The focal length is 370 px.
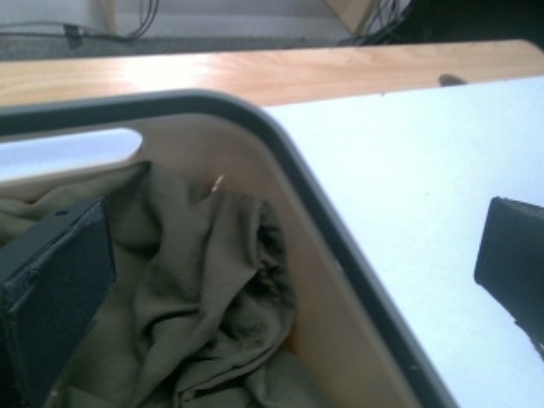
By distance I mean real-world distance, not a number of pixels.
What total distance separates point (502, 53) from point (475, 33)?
889mm

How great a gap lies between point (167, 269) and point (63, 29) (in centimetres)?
154.7

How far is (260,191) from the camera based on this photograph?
177 millimetres

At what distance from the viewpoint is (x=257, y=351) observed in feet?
0.465

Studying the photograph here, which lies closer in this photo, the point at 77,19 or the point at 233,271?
the point at 233,271

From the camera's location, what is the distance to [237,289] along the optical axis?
0.142 metres

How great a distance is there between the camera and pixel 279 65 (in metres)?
0.385

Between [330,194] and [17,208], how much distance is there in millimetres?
195

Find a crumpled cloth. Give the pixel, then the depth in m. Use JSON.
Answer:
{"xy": [201, 288], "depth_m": 0.157}

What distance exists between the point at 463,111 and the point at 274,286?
1.075ft

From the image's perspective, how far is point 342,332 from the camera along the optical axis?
14.6cm

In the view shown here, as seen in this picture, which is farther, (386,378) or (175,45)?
(175,45)

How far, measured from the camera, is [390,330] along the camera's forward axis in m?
0.126

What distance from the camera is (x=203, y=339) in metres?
0.134

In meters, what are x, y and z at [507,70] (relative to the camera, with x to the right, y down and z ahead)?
(0.323, -0.184, 0.520)

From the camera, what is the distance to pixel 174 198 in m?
0.171

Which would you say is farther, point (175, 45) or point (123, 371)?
point (175, 45)

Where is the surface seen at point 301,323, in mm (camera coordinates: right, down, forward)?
(13, 55, 169)
